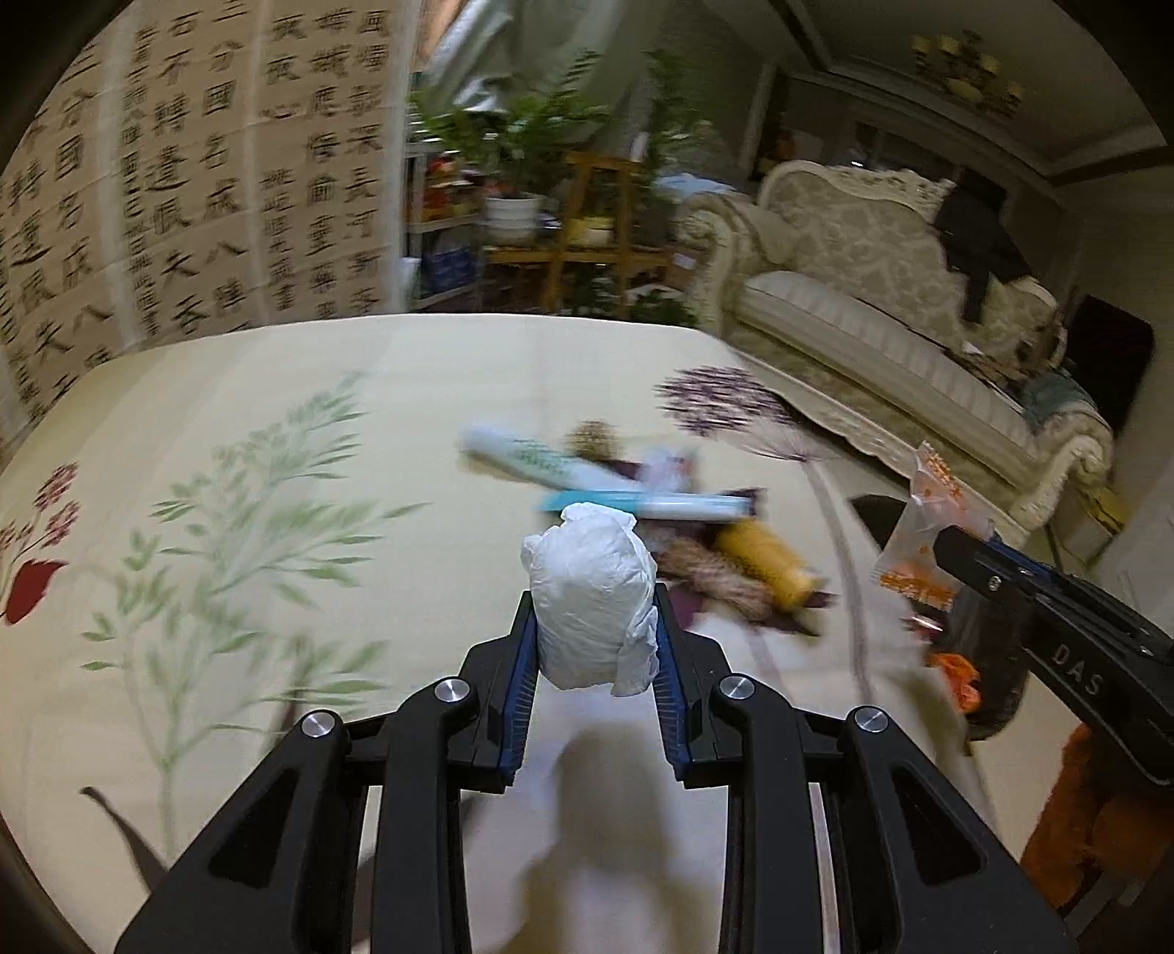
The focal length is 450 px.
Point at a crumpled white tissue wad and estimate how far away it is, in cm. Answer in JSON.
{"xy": [591, 599], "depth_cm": 10.1}
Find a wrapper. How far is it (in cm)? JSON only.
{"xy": [928, 529], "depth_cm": 15.3}
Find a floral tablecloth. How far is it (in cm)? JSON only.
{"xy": [293, 440], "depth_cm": 23.1}
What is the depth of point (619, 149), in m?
1.307
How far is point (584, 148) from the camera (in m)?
1.264
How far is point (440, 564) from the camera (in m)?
0.190
